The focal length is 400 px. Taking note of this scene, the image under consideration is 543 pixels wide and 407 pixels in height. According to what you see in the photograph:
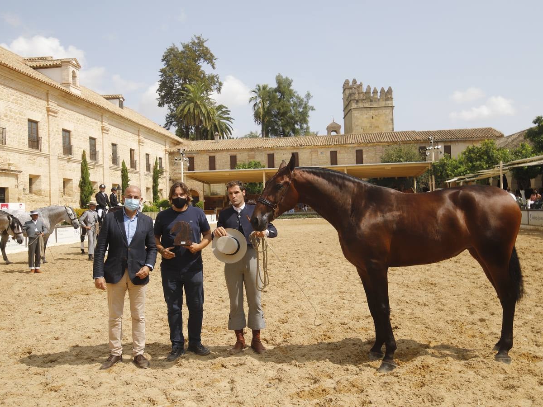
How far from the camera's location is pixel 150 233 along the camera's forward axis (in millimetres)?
4217

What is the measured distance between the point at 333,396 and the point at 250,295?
149cm

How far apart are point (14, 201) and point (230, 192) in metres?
23.1

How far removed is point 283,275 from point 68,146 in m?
25.2

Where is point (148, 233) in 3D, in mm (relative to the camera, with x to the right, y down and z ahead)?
(-1286, 309, 4182)

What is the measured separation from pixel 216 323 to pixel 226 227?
1681 millimetres

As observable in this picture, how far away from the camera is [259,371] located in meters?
3.79

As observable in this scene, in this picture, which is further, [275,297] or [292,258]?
[292,258]

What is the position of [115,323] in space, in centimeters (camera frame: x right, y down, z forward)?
(-158, 121, 405)

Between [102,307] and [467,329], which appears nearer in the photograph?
[467,329]

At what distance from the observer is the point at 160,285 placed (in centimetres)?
799

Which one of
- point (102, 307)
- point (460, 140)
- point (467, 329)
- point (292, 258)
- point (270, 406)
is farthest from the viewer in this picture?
point (460, 140)

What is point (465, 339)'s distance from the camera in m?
4.39

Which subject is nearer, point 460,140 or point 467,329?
point 467,329

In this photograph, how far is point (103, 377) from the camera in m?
3.78

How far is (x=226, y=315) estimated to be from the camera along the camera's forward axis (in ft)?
18.9

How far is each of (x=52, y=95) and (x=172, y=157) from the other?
63.5 feet

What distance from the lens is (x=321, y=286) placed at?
24.2 ft

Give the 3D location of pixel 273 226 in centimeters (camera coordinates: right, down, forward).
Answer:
(2, 25, 429)

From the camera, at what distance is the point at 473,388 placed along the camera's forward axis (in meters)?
3.25

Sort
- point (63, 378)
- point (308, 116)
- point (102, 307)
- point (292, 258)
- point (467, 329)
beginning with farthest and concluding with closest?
1. point (308, 116)
2. point (292, 258)
3. point (102, 307)
4. point (467, 329)
5. point (63, 378)

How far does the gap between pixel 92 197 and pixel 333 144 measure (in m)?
25.8

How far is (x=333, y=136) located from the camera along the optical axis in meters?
46.1
